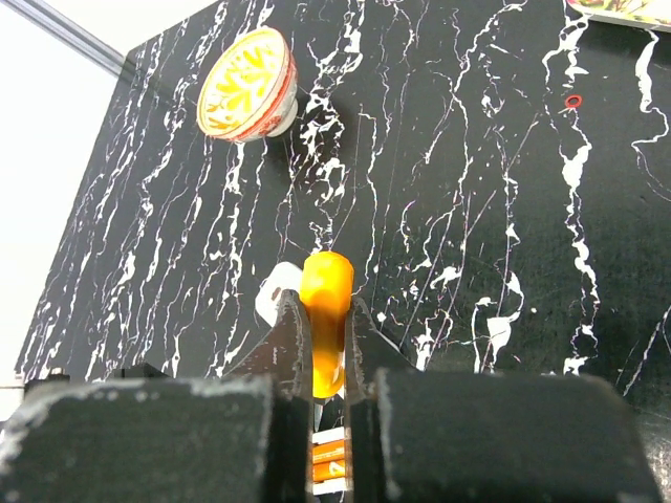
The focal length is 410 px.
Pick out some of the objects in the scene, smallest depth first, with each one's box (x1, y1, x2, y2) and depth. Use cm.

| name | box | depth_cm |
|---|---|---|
| red rubber ring | [565, 94, 583, 109] | 26.0 |
| white plastic object | [255, 262, 303, 327] | 32.8 |
| patterned ceramic bowl | [197, 27, 298, 141] | 42.9 |

